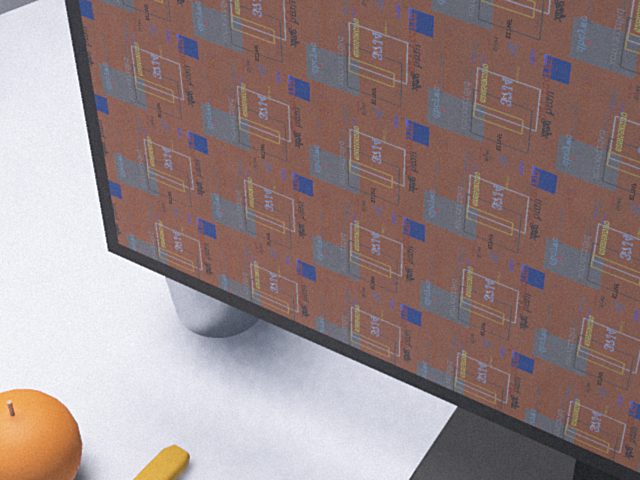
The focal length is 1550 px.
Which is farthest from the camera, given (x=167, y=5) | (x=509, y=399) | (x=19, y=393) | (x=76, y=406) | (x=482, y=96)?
(x=76, y=406)

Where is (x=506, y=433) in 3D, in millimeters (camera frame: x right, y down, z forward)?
(98, 101, 813)

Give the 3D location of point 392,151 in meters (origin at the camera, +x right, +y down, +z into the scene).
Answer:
(0.030, -0.036, 0.638)

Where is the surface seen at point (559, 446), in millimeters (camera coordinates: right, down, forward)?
(110, 95, 709)

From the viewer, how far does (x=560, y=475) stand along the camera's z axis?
0.793m

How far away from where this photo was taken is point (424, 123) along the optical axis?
0.617 meters

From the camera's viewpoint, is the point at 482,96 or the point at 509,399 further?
the point at 509,399

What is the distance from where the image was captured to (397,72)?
1.991 feet

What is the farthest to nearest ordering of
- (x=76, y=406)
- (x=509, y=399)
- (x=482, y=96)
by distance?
(x=76, y=406) → (x=509, y=399) → (x=482, y=96)

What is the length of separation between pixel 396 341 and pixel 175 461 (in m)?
0.154

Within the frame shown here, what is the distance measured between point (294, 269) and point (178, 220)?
66 millimetres

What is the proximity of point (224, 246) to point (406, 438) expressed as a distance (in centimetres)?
15.8

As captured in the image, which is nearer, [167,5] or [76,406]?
[167,5]

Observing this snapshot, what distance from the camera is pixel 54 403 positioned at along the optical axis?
2.571 ft

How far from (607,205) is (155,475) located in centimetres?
31.5

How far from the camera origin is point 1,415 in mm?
769

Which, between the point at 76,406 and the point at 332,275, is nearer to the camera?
the point at 332,275

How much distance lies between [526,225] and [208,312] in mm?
276

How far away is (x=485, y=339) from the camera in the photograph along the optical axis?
0.686m

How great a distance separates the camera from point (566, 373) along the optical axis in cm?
67.2

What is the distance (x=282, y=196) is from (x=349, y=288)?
0.180ft

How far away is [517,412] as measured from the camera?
0.709 m

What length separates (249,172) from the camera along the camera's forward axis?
69.8 cm
